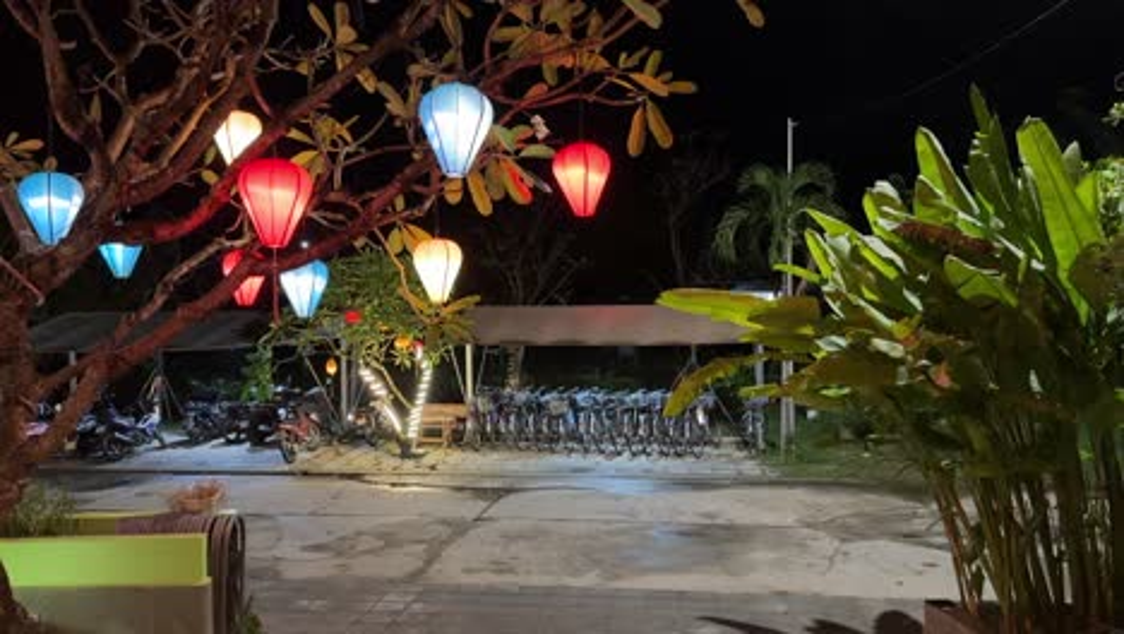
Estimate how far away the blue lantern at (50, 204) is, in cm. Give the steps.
Edges: (50, 171), (50, 246)
True size ≈ 30.8 cm
Size in the image = 246 − 171 = 75 px
Focal length ≈ 1050 px
Depth = focal length × true size / size in the image = 1050 × 30.8 / 75 = 431.2 cm
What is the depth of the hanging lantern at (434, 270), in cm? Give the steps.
Edges: (437, 236), (437, 304)
True size ≈ 37.2 cm
Size in the image = 304 − 236 = 68 px
Depth = focal length × true size / size in the image = 1050 × 37.2 / 68 = 574.4 cm
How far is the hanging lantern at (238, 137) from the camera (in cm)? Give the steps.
Edges: (218, 152), (256, 115)
True size ≈ 23.2 cm
Size in the image = √((256 − 218)² + (152 − 115)²) = 53 px
Depth = focal length × true size / size in the image = 1050 × 23.2 / 53 = 459.6 cm
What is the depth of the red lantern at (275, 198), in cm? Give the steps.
Edges: (275, 157), (275, 250)
True size ≈ 34.2 cm
Size in the image = 250 − 157 = 93 px
Depth = focal length × true size / size in the image = 1050 × 34.2 / 93 = 386.1 cm
